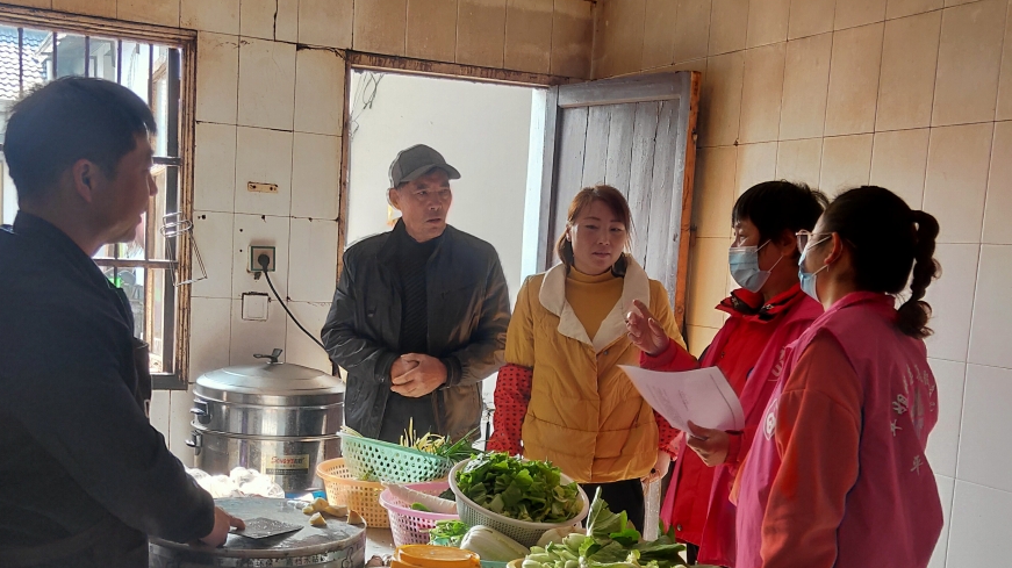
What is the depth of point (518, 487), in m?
2.154
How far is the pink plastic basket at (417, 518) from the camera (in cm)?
232.2
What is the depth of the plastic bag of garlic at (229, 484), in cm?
275.0
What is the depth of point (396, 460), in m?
2.705
